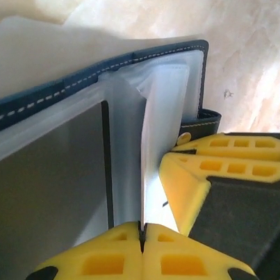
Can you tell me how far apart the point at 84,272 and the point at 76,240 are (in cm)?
6.3

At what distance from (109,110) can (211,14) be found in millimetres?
81

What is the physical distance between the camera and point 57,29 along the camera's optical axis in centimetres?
9.0

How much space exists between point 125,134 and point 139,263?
0.212 feet

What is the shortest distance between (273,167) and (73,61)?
0.093 meters

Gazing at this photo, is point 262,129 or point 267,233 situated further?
point 262,129

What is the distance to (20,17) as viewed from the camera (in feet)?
0.266

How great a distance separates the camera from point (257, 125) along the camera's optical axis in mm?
265

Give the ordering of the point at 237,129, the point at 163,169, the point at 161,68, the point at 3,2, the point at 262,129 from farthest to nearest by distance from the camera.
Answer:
1. the point at 262,129
2. the point at 237,129
3. the point at 163,169
4. the point at 161,68
5. the point at 3,2

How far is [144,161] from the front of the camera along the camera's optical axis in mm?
128

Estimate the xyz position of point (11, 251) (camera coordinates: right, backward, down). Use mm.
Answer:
(-47, -100, 41)

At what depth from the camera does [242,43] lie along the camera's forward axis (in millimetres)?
183

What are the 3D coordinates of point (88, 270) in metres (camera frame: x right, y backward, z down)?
(-0.013, -0.071, 0.034)

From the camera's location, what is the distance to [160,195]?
159 mm

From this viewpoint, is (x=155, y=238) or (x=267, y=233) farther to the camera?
(x=267, y=233)

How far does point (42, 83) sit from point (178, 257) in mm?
70

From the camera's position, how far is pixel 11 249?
3.90 inches

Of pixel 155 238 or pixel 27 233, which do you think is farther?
pixel 27 233

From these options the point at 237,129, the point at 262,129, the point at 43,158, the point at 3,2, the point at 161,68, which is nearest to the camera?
the point at 3,2

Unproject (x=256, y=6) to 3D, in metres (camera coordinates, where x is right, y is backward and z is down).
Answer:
(0.077, -0.178, -0.088)

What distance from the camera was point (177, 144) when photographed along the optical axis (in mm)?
152

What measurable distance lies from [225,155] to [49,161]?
0.087 metres

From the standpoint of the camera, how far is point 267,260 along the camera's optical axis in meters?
0.118
